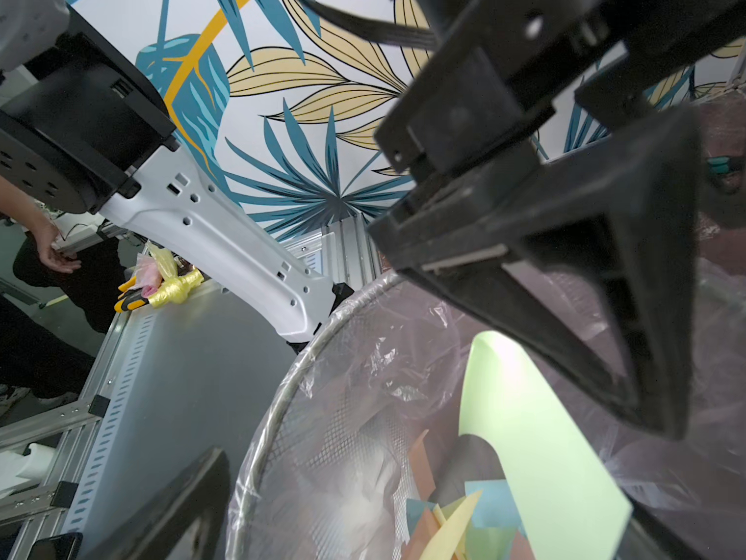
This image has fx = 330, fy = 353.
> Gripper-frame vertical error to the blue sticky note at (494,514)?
Move the gripper 18.4cm down.
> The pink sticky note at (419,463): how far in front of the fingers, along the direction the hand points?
13.0cm more.
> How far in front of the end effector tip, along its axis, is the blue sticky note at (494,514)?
Roughly 9.0cm ahead of the tips.
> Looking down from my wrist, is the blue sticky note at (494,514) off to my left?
no
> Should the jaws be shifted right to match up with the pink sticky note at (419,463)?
yes
